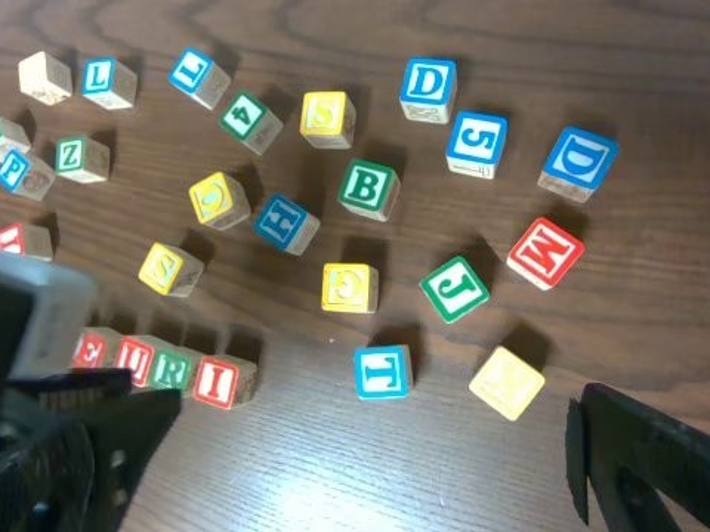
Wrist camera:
From the camera's perspective, if the gripper moves sideways to knock the blue cube @ 477,141 aside, is the gripper side closest to the blue cube @ 477,141 its left or right? -> Right
Does nudging the green cube @ 369,194 on its right side, as the camera sees it, move it farther or closer, relative to the blue cube @ 477,141? -> Farther
Which would survive longer if the image were gradually cropped from the left: the green cube @ 369,194 or the yellow cube @ 506,384? -> The yellow cube
